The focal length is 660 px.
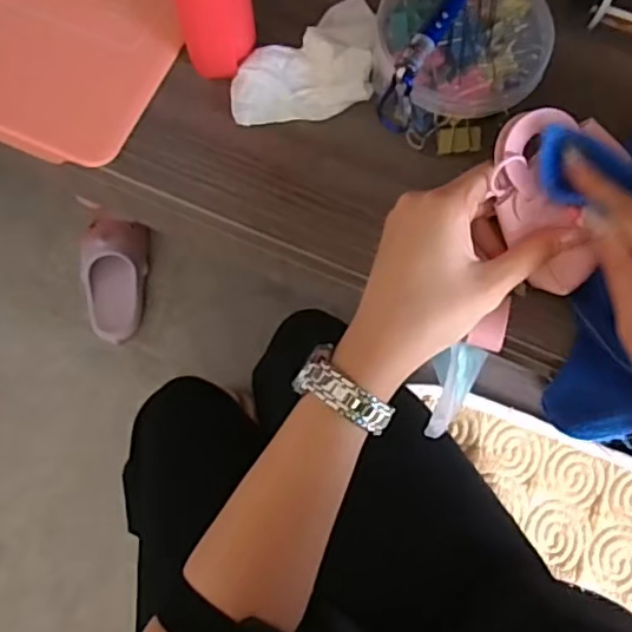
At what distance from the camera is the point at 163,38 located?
419 millimetres

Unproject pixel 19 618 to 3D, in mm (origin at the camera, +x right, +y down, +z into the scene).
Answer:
(-451, 459, 1073)

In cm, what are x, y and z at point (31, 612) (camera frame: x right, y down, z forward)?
(-43.5, 45.3, 107.7)

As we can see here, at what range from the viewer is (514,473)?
0.616 meters

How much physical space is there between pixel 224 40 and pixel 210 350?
2.714 feet

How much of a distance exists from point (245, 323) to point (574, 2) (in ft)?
2.787

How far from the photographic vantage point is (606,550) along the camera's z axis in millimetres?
607

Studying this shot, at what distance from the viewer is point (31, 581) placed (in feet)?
3.562

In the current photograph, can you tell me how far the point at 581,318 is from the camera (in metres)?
0.355

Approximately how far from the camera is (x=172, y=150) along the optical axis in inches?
15.72

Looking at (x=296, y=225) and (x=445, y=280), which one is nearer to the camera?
(x=445, y=280)

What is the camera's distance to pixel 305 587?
0.338 meters

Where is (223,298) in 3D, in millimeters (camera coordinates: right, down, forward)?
(-159, -33, 1162)

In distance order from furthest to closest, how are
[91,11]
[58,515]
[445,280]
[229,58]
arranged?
[58,515]
[91,11]
[229,58]
[445,280]

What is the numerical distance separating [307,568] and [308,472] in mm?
51

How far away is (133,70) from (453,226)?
23.5cm

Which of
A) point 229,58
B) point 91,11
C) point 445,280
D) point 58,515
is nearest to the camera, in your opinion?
point 445,280

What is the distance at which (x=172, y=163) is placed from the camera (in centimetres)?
39.7

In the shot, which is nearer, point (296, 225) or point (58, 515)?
point (296, 225)

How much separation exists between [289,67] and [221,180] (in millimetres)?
81

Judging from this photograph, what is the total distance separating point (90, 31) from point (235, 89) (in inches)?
4.39

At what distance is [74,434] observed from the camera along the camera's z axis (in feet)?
3.653

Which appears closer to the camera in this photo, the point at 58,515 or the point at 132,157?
the point at 132,157
